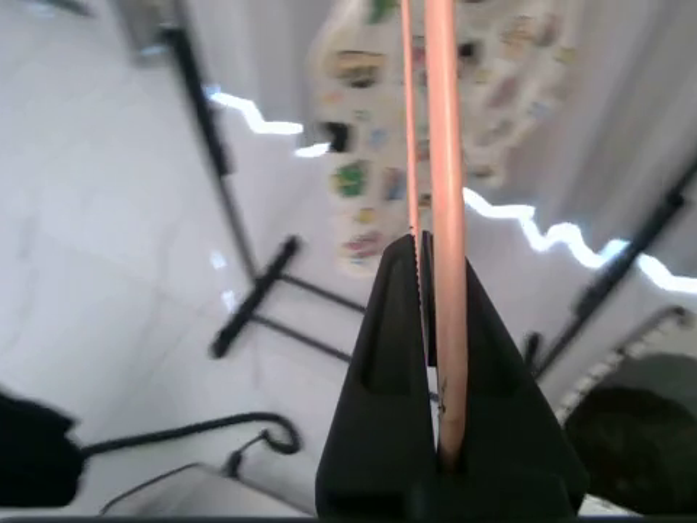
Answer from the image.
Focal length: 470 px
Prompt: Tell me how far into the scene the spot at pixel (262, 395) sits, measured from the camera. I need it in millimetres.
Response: 1144 mm

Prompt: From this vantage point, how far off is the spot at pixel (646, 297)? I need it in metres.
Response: 1.234 m

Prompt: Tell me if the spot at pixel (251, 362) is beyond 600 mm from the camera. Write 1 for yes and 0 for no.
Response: 1

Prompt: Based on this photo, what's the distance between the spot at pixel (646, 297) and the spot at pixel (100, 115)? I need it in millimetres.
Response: 1793 mm

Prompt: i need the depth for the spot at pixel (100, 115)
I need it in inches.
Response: 63.5 in

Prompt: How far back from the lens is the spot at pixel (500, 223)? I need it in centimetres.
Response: 136.2 cm

